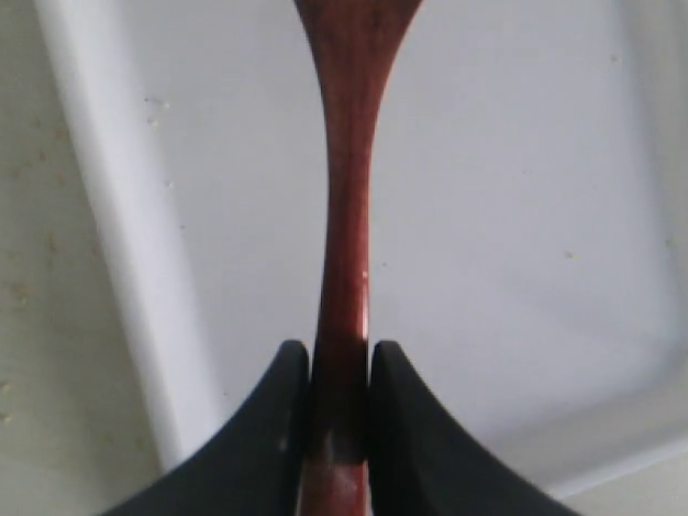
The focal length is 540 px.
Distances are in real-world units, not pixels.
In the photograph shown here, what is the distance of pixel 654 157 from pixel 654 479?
4.35 inches

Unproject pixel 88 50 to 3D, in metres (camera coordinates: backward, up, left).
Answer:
(-0.144, 0.056, 0.069)

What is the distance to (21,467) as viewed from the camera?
15.4cm

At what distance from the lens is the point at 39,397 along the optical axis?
0.153 meters

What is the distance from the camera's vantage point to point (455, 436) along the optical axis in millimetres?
82

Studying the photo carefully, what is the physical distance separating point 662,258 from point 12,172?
20.4cm

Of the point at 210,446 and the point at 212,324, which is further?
the point at 212,324

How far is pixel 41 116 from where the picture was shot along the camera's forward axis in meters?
0.148

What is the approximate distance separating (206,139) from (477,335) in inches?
4.08

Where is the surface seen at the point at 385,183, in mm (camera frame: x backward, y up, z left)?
(-167, 23, -13)

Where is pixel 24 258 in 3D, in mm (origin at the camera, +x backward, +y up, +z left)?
(-150, 0, 88)

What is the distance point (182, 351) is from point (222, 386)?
1.6 centimetres

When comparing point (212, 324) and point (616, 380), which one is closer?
point (212, 324)

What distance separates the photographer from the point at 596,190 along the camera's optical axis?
181 mm

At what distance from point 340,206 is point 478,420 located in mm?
106

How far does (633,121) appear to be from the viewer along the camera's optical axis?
0.181 m

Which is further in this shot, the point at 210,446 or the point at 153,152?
the point at 153,152

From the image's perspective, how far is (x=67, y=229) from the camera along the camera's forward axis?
15.1 centimetres

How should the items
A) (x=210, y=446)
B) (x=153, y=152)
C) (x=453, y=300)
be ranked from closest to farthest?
(x=210, y=446) < (x=153, y=152) < (x=453, y=300)

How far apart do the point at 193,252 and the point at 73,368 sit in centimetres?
4.6

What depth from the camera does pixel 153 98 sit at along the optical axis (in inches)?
5.96

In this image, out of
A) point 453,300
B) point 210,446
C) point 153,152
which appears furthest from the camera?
point 453,300

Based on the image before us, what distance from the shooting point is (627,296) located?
7.31 inches
